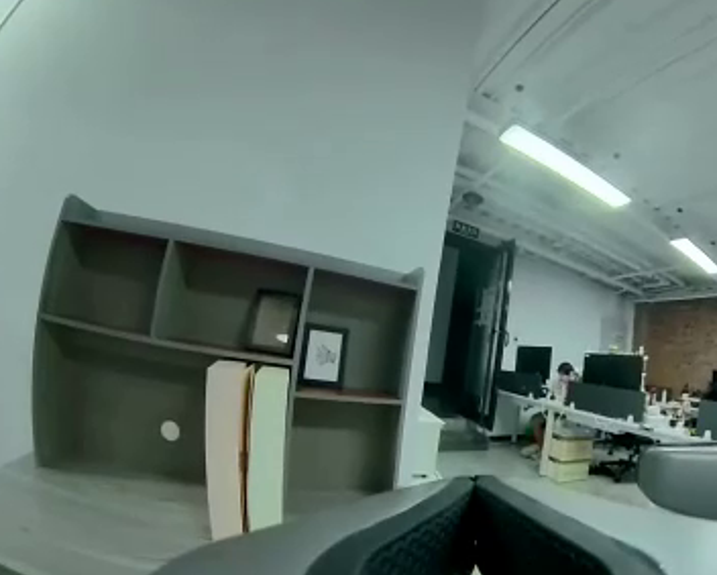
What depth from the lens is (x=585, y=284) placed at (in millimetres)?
3769

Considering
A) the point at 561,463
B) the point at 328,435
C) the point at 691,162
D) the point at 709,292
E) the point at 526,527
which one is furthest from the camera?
the point at 709,292

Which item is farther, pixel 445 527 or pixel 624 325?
pixel 624 325

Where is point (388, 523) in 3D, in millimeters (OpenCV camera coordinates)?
(4, 61, 68)

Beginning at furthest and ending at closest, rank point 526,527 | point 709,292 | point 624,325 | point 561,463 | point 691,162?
1. point 624,325
2. point 709,292
3. point 561,463
4. point 691,162
5. point 526,527

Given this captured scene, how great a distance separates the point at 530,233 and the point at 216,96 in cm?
371.5

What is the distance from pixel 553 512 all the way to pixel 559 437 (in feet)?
10.120

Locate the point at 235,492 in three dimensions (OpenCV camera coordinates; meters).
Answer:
(-0.244, 0.351, 0.499)

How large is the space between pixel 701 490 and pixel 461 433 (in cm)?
383.3

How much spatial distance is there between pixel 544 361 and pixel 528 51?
2.783 m

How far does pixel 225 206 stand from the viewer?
804mm

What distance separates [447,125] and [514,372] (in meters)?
2.960

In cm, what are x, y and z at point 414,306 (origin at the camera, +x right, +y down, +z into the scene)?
(13.3, 4.6, 74.0)

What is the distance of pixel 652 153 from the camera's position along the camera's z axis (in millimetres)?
1591

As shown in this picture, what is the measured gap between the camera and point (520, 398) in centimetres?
279.5

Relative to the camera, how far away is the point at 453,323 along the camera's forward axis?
4.000 m

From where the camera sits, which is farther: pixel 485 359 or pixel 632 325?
pixel 632 325

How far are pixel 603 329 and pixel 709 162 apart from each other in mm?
3194

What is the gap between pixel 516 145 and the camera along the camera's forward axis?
165.9 cm

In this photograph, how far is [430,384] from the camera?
3.876 m

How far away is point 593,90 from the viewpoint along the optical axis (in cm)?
141.6

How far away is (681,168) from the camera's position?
1535 millimetres
